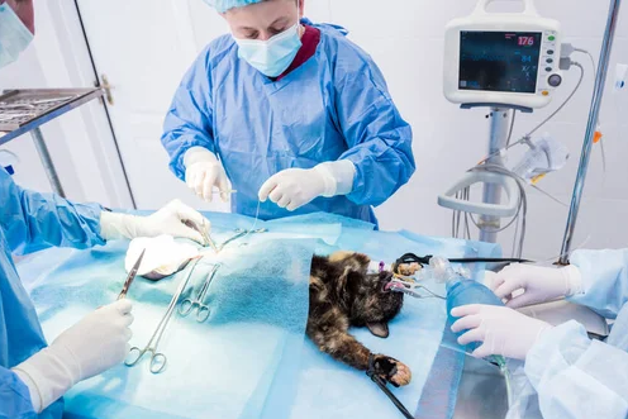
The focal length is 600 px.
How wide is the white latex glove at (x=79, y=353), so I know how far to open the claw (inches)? 3.3 inches
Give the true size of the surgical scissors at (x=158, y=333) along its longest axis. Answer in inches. 8.4 inches
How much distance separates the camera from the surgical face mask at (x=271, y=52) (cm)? 127.6 centimeters
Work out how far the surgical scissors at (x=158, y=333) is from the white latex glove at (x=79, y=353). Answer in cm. 15.3 centimeters
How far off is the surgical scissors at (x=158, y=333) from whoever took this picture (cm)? 106.8 centimeters
